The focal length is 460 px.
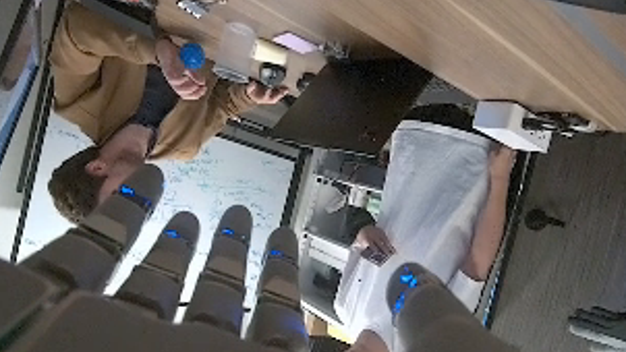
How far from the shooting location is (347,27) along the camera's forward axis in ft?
2.458

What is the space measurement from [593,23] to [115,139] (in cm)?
116.9

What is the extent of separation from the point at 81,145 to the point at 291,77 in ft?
3.557

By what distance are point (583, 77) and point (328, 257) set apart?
1.904 m

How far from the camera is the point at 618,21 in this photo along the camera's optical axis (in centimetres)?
46.8

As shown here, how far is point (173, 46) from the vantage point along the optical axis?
1114mm

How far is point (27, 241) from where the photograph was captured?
1789 mm

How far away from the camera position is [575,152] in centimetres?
191.9

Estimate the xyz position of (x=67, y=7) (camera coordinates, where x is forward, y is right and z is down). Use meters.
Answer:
(1.092, -0.580, -0.363)

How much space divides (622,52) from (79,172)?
1260mm

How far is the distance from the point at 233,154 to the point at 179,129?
852 mm

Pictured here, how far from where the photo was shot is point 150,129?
4.298 ft

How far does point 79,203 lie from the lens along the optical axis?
4.179 ft

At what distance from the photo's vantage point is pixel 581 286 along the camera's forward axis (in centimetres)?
175.7

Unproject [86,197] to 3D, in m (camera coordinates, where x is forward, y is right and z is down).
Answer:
(1.270, -0.641, 0.059)

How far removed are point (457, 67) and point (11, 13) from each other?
1.879ft

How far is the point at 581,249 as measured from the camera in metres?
1.793

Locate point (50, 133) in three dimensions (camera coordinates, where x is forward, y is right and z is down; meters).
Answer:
(1.791, -1.035, -0.150)
